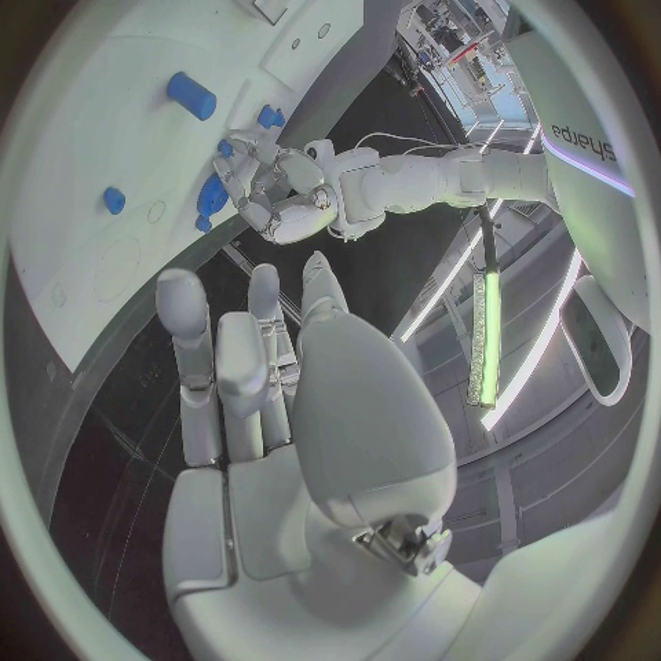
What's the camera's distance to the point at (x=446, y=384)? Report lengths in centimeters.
268.4 cm
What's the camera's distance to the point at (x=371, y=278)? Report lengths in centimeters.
127.2 cm
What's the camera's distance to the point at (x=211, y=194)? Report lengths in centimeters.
21.3 cm
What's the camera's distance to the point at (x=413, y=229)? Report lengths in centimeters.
114.2 cm
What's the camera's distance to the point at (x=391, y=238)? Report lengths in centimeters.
115.7 cm
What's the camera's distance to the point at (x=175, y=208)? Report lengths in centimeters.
17.4 cm
